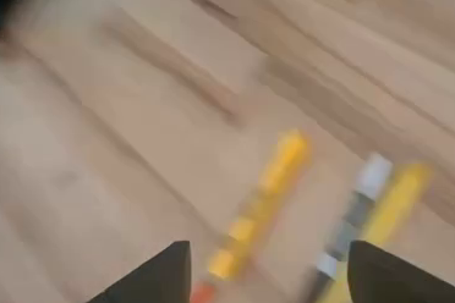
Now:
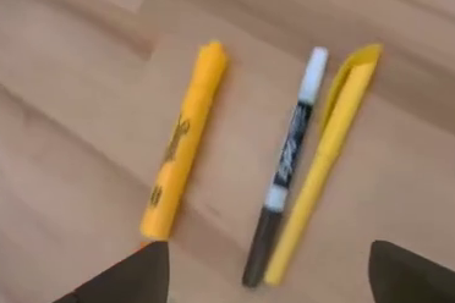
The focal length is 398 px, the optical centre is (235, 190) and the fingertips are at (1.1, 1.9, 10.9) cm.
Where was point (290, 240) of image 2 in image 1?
[334, 302]
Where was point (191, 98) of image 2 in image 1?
[273, 172]
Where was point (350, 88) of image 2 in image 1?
[402, 191]
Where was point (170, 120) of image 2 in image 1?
[247, 183]
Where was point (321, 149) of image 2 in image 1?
[371, 233]
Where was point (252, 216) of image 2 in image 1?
[304, 276]
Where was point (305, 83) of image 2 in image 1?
[363, 178]
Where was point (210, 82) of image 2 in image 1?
[291, 163]
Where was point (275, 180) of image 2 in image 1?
[329, 251]
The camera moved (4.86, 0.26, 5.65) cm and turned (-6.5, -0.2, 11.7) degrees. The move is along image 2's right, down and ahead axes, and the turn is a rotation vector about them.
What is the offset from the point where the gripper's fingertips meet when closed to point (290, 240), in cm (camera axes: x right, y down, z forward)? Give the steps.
Match in image 1: (334, 302)
Lens distortion: small
Without the rotation = (334, 302) rotated by (6.5, 0.2, -11.7) degrees = (349, 233)
Disparity in x = 349 - 290 = 59 px
Pixels from centre = 349 - 235 = 114 px
Depth = (focal length · move right - pixels from centre · move ahead) / disparity = (398 · 4.86 - 114 · 5.65) / 59 = (1934.28 - 644.1) / 59 = 1290.18 / 59 = 21.9 cm
Right of the camera = (x - centre x) · depth / focal length = (290 - 235) · 21.9 / 398 = 3.0 cm
Down from the camera = (y - centre y) · depth / focal length = (240 - 190) · 21.9 / 398 = 2.8 cm
From the fingertips = (right, down, depth) - fingertips = (3.0, 2.8, 21.9) - (1.1, 1.9, 10.9) = (1.9, 0.9, 11.0) cm
Between the fingers? no
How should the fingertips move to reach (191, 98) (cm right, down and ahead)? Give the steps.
Match in image 1: (273, 172)
Lens distortion: small
Without the rotation = (273, 172) rotated by (6.5, 0.2, -11.7) degrees = (266, 119)
Disparity in x = 266 - 191 = 75 px
Pixels from centre = 266 - 235 = 31 px
Depth = (focal length · move right - pixels from centre · move ahead) / disparity = (398 · 4.86 - 31 · 5.65) / 75 = (1934.28 - 175.15) / 75 = 1759.13 / 75 = 23.5 cm
Right of the camera = (x - centre x) · depth / focal length = (191 - 235) · 23.5 / 398 = -2.6 cm
Down from the camera = (y - centre y) · depth / focal length = (98 - 190) · 23.5 / 398 = -5.4 cm
From the fingertips = (right, down, depth) - fingertips = (-2.6, -5.4, 23.5) - (1.1, 1.9, 10.9) = (-3.7, -7.3, 12.6) cm
Between the fingers? no
